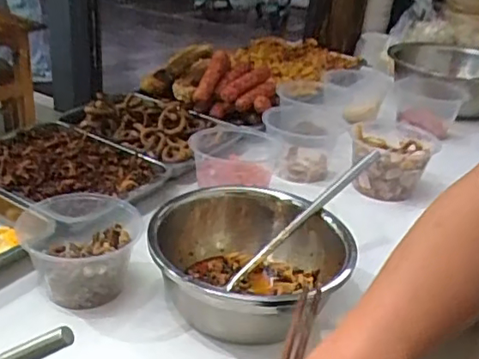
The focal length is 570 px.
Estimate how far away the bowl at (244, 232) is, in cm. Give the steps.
Opposite edges: (148, 251), (357, 251)
Physical span ≈ 29.3 cm
Apparent span = 357 - 148 = 209 px
Depth = focal length · physical span / apparent span = 570 · 29.3 / 209 = 79.9 cm
